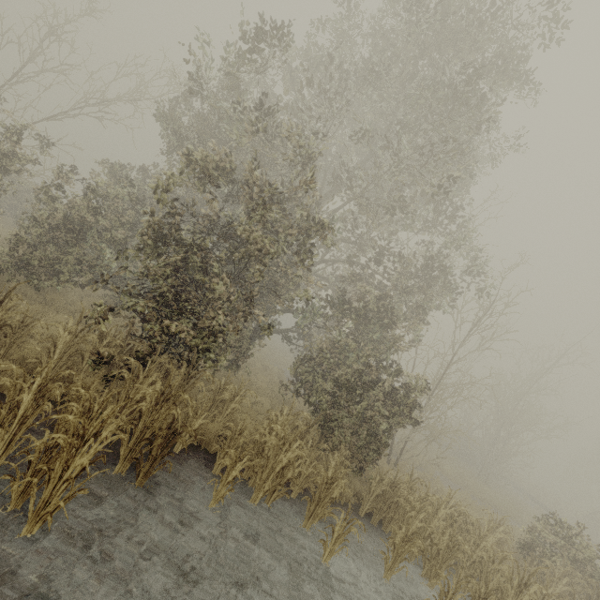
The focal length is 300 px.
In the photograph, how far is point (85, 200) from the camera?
988 centimetres

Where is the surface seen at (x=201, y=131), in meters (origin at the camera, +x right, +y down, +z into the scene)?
(-3.54, -6.03, 10.74)

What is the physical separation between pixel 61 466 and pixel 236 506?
12.5 feet

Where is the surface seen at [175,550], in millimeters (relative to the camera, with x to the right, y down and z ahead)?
(-1899, 3834, 4586)

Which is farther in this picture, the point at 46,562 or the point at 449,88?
the point at 449,88

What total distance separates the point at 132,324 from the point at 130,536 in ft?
15.8

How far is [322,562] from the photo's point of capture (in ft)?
19.9

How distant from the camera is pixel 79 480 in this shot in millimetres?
4789

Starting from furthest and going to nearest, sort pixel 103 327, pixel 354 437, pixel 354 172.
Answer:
pixel 354 172, pixel 354 437, pixel 103 327

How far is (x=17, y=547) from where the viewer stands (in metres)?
3.52

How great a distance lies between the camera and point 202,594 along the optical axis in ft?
13.8

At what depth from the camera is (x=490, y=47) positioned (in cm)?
1094

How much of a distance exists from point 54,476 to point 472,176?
44.4ft

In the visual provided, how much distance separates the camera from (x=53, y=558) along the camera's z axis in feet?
11.9

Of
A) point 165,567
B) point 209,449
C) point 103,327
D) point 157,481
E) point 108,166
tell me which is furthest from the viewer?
point 108,166

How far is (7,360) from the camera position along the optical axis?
6125mm

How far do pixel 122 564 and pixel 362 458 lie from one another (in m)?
6.90

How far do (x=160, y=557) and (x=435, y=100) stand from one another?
1346 cm

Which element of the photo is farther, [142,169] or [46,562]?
[142,169]

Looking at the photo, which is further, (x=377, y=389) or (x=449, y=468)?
(x=449, y=468)

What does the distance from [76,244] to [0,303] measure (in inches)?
246

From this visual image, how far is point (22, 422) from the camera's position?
4309 mm
